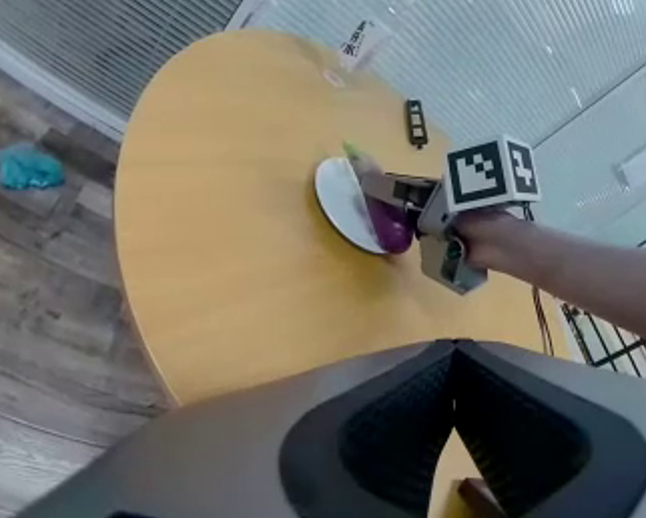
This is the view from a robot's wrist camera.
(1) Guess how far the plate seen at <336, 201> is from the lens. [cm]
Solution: 38.2 cm
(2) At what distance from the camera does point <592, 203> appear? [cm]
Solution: 120.3 cm
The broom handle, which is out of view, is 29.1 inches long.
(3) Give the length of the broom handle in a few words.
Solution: 29.1 inches
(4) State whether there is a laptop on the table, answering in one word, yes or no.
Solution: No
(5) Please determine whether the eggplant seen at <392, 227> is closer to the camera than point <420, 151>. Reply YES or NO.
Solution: YES
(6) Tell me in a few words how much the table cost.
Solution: Can't tell from the photo
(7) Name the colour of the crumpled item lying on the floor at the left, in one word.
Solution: Blue
